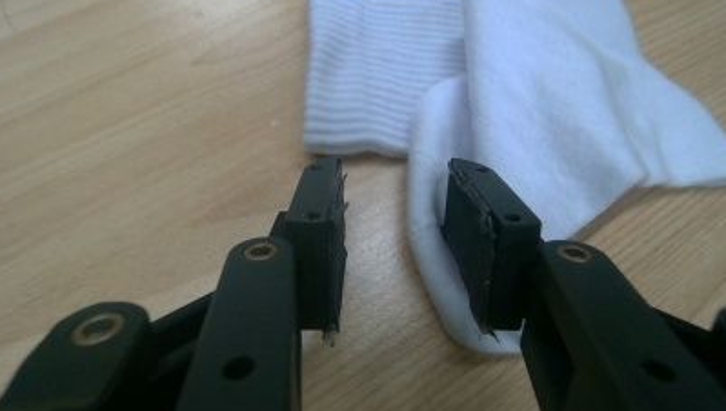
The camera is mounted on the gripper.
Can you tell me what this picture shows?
A black two-fingered gripper is positioned over a pale, folded piece of clothing that looks like a sock, lying on a light wood-grain surface.
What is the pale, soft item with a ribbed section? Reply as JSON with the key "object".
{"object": "a piece of fabric clothing, probably a sock"}
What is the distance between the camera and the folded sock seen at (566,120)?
Estimated at 113 mm.
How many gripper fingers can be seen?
Two gripper fingers can be seen.
